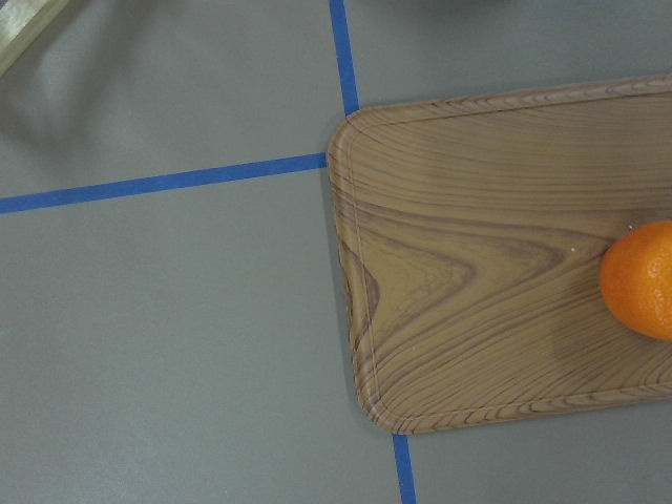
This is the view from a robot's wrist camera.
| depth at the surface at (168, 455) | 33.1 cm |
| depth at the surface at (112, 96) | 32.7 cm |
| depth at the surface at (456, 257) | 32.4 cm |
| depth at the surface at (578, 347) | 32.7 cm |
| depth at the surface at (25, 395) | 32.8 cm |
